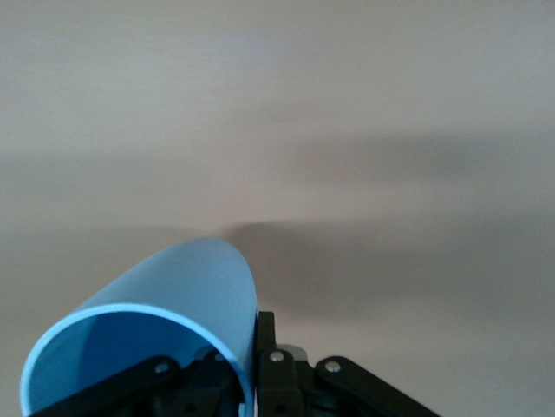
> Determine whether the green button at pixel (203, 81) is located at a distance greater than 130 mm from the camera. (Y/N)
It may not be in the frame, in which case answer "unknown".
unknown
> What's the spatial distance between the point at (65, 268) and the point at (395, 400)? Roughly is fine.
253 mm
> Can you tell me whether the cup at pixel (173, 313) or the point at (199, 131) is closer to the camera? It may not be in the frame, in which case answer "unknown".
the cup at pixel (173, 313)
